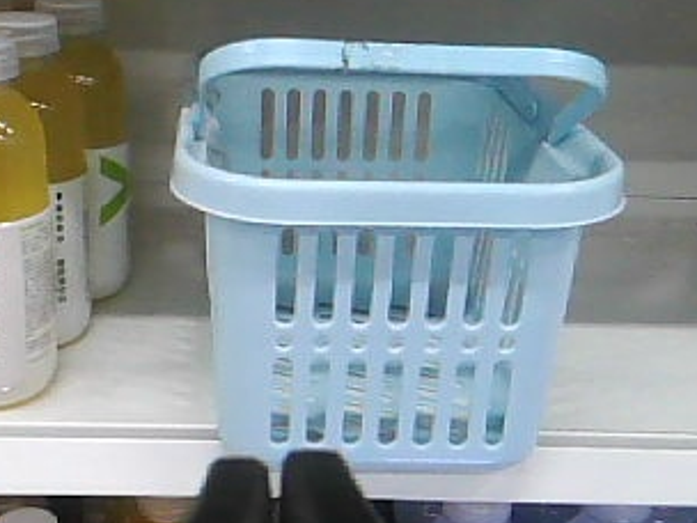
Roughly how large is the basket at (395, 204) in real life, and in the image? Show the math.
Real size ≈ 19.8 cm
Edge pixels: (389, 472), (400, 45)
Size in the image = √((400 − 389)² + (472 − 45)²) = 427 px
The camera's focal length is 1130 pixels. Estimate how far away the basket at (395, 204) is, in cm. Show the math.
Depth = focal length × real size ÷ size in the image = 1130 × 19.8 ÷ 427 = 52.4 cm
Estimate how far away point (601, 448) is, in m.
0.572
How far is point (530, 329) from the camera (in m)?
0.502
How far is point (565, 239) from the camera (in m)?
0.482
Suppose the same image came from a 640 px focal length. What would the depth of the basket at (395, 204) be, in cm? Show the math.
Depth = focal length × real size ÷ size in the image = 640 × 19.8 ÷ 427 = 29.7 cm
